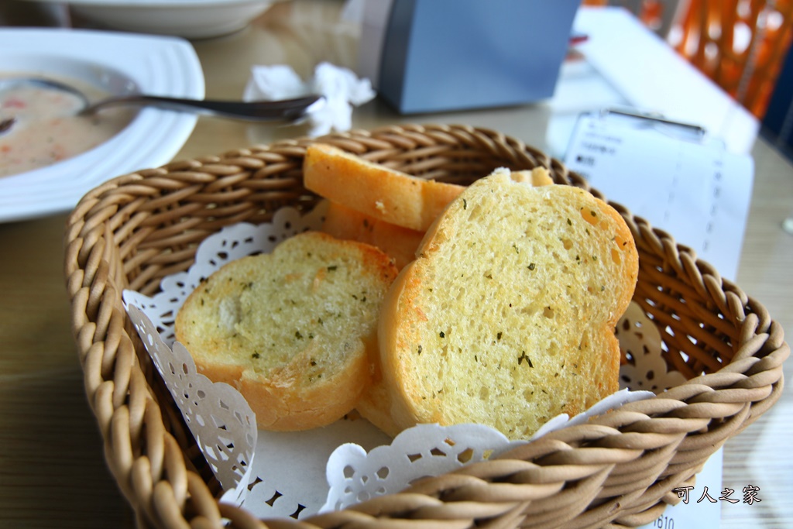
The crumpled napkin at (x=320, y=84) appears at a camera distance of four hundred ninety-eight millimetres.
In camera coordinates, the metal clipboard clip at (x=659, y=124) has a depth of four hundred seventy-four millimetres.
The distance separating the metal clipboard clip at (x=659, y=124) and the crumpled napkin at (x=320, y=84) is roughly two hundred millimetres.
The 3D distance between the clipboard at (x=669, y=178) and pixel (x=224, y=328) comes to two hundred forty-five millimetres.
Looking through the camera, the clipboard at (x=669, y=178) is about four hundred thirty-four millimetres away.
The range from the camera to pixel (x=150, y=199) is three hundred forty-nine millimetres.
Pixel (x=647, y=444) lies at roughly two hundred sixty-four millimetres from the camera.
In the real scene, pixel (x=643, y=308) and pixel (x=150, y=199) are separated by two hundred sixteen millimetres, point to point.
